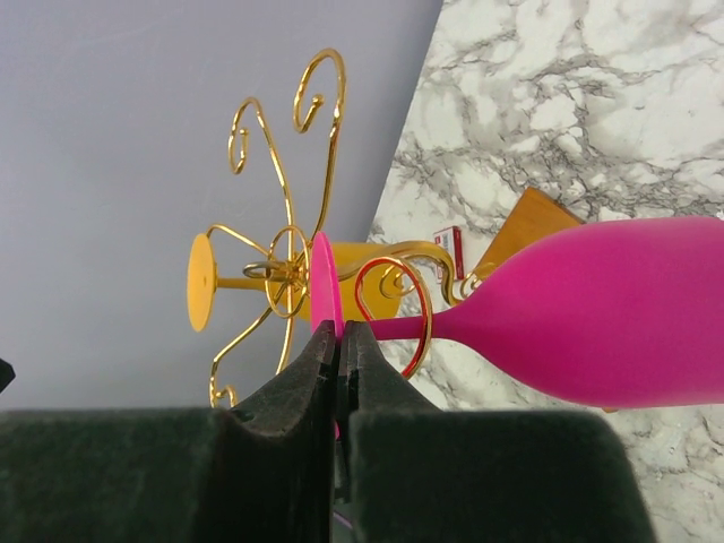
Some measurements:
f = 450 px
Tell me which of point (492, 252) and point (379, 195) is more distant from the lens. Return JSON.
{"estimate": "point (379, 195)"}
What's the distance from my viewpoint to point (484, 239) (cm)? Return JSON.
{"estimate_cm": 55.5}
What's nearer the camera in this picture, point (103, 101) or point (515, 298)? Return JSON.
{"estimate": "point (515, 298)"}
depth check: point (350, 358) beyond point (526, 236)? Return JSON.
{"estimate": false}
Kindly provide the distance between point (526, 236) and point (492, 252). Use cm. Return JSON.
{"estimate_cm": 4.8}
